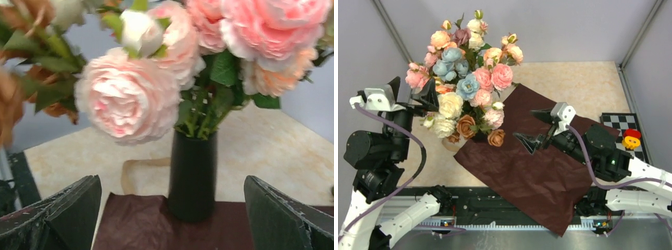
Query: Estimate the left/right move needed to align the gripper with the slim black vase at (192, 176). (in inches)
Result: right by 1.2 inches
Query: fingertips to the slim black vase at (192, 176), forward component along the gripper's pointing direction only in inches?
Result: 7.2 inches
